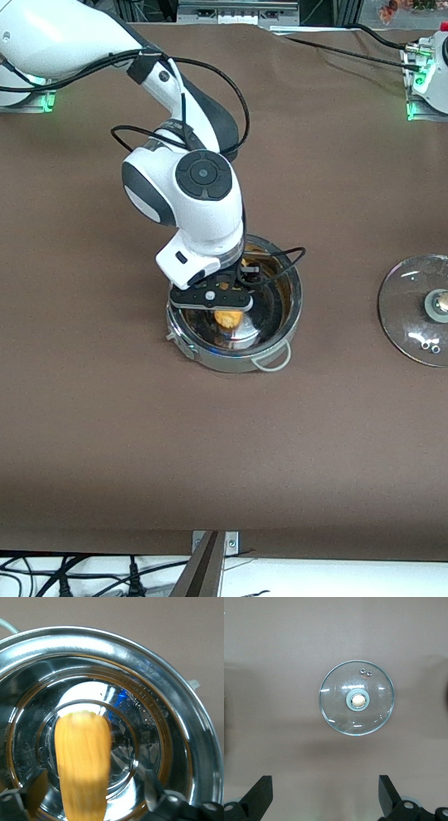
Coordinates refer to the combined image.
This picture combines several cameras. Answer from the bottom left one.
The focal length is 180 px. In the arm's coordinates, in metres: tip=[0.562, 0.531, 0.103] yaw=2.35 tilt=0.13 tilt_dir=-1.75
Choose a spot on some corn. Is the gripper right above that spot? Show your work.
Corn: at (83, 760)
Where the gripper would land: (98, 773)
Offset right in the image ≈ -0.014 m
Offset up in the image ≈ 0.013 m
Image right, in the arm's axes = (cos(yaw), sin(yaw)) = (cos(2.35), sin(2.35)) = (-0.703, 0.711)
Image up, in the arm's axes = (-sin(yaw), cos(yaw)) = (-0.711, -0.703)
Move = offset right × image right + offset up × image up = -0.014 × (-0.703, 0.711) + 0.013 × (-0.711, -0.703) = (0.001, -0.019) m
Target = tip + move = (0.562, 0.531) + (0.001, -0.019) = (0.563, 0.512) m
Distance to move = √(0.001² + (-0.019)²) = 0.019 m
Lined up (within 0.02 m)? 0.019 < 0.02, so yes
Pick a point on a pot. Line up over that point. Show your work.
Pot: at (183, 713)
Where the gripper would land: (98, 773)
Offset right in the image ≈ 0.070 m
Offset up in the image ≈ 0.056 m
Image right, in the arm's axes = (cos(yaw), sin(yaw)) = (cos(2.35), sin(2.35)) = (-0.703, 0.711)
Image up, in the arm's axes = (-sin(yaw), cos(yaw)) = (-0.711, -0.703)
Move = offset right × image right + offset up × image up = 0.070 × (-0.703, 0.711) + 0.056 × (-0.711, -0.703) = (-0.089, 0.010) m
Target = tip + move = (0.562, 0.531) + (-0.089, 0.010) = (0.473, 0.541) m
Distance to move = √((-0.089)² + 0.010²) = 0.090 m
Lined up to begin with (within 0.02 m)? 0.090 ≥ 0.02, so no
